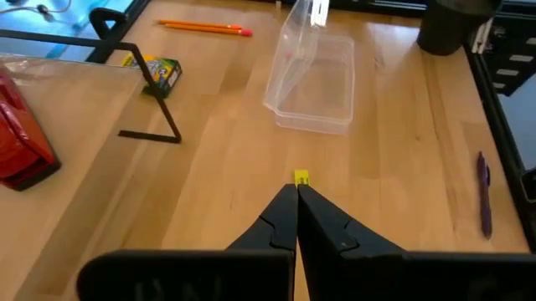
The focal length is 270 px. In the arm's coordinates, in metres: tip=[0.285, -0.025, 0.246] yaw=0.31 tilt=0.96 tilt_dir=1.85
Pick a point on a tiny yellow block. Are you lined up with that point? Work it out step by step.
Tiny yellow block: pixel (300, 172)
Going straight down, the gripper lands at: (271, 293)
Offset right in the picture ≈ 0.044 m
Offset up in the picture ≈ 0.159 m
Picture right, in the arm's axes = (cos(yaw), sin(yaw)) = (cos(0.31), sin(0.31)) = (0.952, 0.305)
Picture up, in the arm's axes = (-sin(yaw), cos(yaw)) = (-0.305, 0.952)
Move = offset right × picture right + offset up × picture up = 0.044 × (0.952, 0.305) + 0.159 × (-0.305, 0.952) = (-0.007, 0.165) m
Target = tip + move = (0.285, -0.025) + (-0.007, 0.165) = (0.278, 0.140) m
Distance to move = √((-0.007)² + 0.165²) = 0.165 m
Lined up (within 0.02 m)? 0.165 ≥ 0.02, so no
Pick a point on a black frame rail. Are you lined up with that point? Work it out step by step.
Black frame rail: pixel (110, 45)
Going straight down, the gripper lands at: (271, 293)
Offset right in the picture ≈ -0.172 m
Offset up in the picture ≈ 0.204 m
Picture right, in the arm's axes = (cos(yaw), sin(yaw)) = (cos(0.31), sin(0.31)) = (0.952, 0.305)
Picture up, in the arm's axes = (-sin(yaw), cos(yaw)) = (-0.305, 0.952)
Move = offset right × picture right + offset up × picture up = -0.172 × (0.952, 0.305) + 0.204 × (-0.305, 0.952) = (-0.226, 0.142) m
Target = tip + move = (0.285, -0.025) + (-0.226, 0.142) = (0.059, 0.117) m
Distance to move = √((-0.226)² + 0.142²) = 0.267 m
Lined up (within 0.02 m)? 0.267 ≥ 0.02, so no
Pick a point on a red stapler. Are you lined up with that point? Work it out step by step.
Red stapler: pixel (28, 160)
Going straight down, the gripper lands at: (271, 293)
Offset right in the picture ≈ -0.200 m
Offset up in the picture ≈ 0.071 m
Picture right, in the arm's axes = (cos(yaw), sin(yaw)) = (cos(0.31), sin(0.31)) = (0.952, 0.305)
Picture up, in the arm's axes = (-sin(yaw), cos(yaw)) = (-0.305, 0.952)
Move = offset right × picture right + offset up × picture up = -0.200 × (0.952, 0.305) + 0.071 × (-0.305, 0.952) = (-0.212, 0.007) m
Target = tip + move = (0.285, -0.025) + (-0.212, 0.007) = (0.073, -0.018) m
Distance to move = √((-0.212)² + 0.007²) = 0.212 m
Lined up (within 0.02 m)? 0.212 ≥ 0.02, so no
